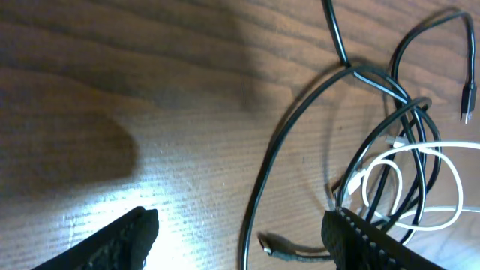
depth reading for the small plug at pixel 469,93: 26 centimetres
the small plug at pixel 469,93 left or right of hand: right
